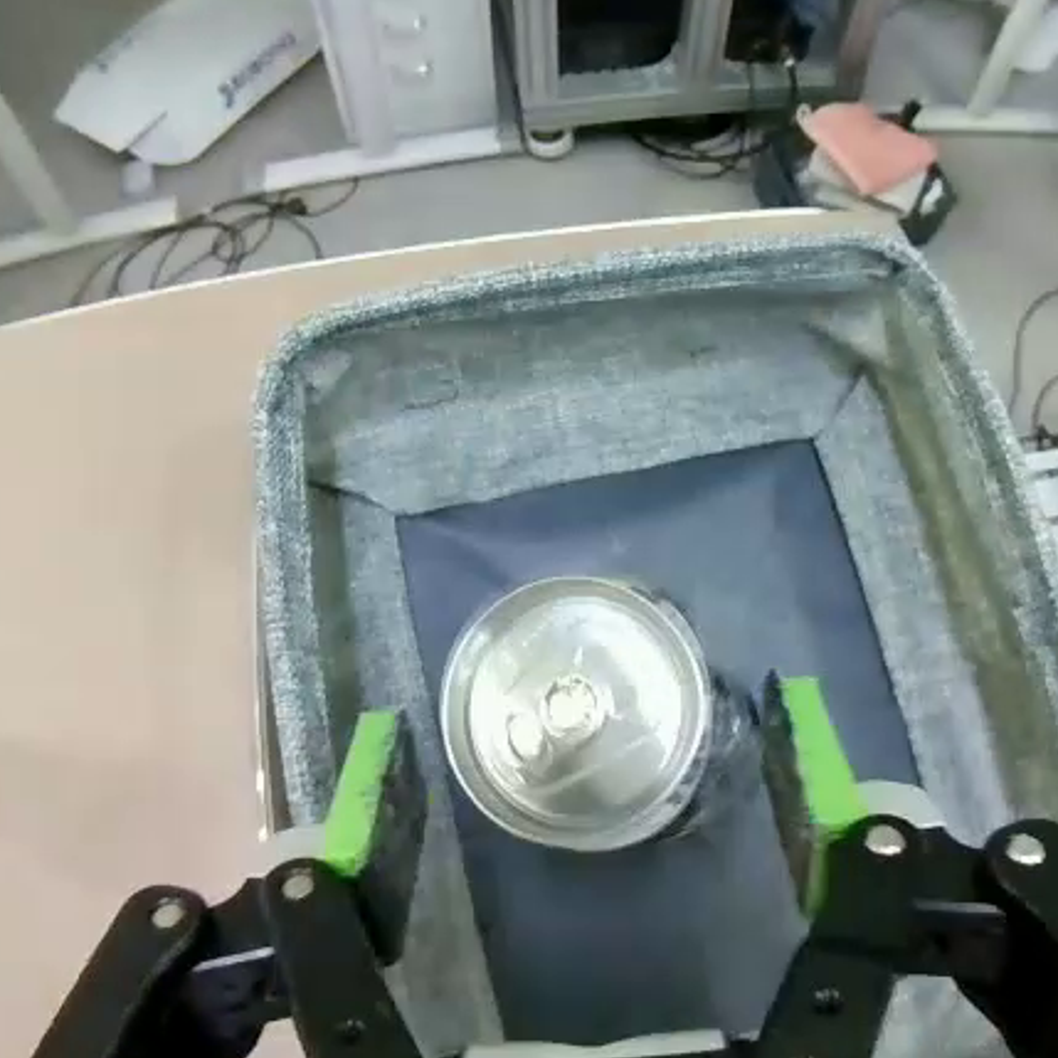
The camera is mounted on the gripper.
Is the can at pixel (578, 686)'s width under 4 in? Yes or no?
Yes.
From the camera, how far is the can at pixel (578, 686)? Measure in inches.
6.6 in.
